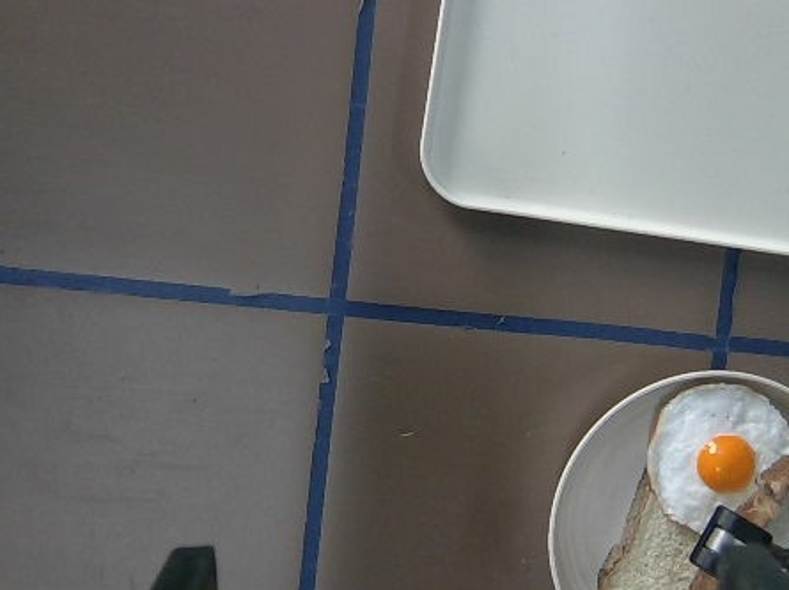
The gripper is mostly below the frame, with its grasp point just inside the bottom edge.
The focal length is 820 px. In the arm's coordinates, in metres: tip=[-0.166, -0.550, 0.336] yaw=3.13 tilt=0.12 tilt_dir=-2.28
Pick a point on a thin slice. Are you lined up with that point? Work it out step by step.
Thin slice: at (644, 562)
Going straight down, the gripper lands at: (379, 355)
Error right in the image ≈ 0.158 m
Error up in the image ≈ -0.129 m
Image right, in the arm's axes = (cos(yaw), sin(yaw)) = (cos(3.13), sin(3.13)) = (-1.000, 0.012)
Image up, in the arm's axes = (-sin(yaw), cos(yaw)) = (-0.012, -1.000)
Move = error right · image right + error up · image up = 0.158 · (-1.000, 0.012) + (-0.129) · (-0.012, -1.000) = (-0.156, 0.131) m
Goal = tip + move = (-0.166, -0.550) + (-0.156, 0.131) = (-0.322, -0.419) m
Length of the move = √((-0.156)² + 0.131²) = 0.204 m
Lined up (within 0.02 m)? 0.204 ≥ 0.02, so no
